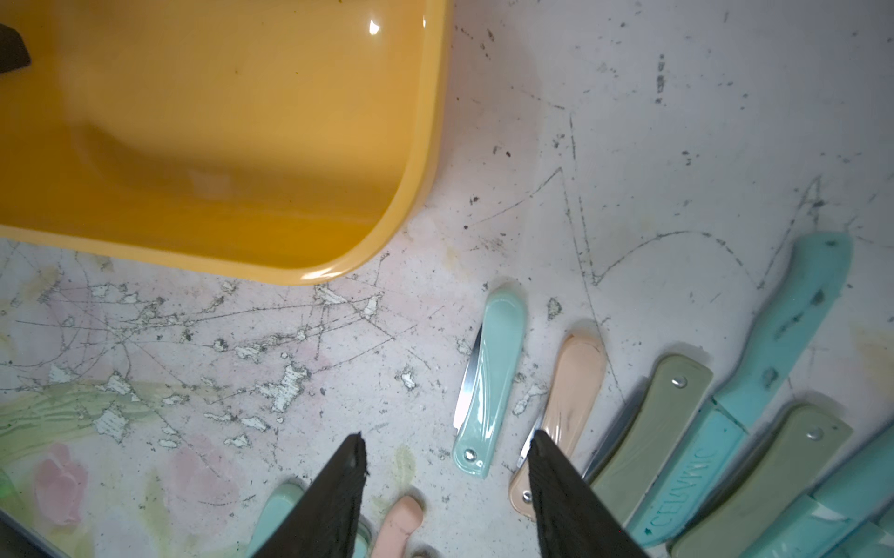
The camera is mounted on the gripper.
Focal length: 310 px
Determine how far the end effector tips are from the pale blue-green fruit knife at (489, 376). Looks like 0.073 m.
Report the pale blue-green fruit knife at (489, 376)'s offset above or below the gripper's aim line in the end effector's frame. Move the gripper 0.031 m down.
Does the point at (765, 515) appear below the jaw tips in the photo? Yes.
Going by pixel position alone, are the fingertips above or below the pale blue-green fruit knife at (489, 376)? The fingertips appear below the pale blue-green fruit knife at (489, 376) in the picture.
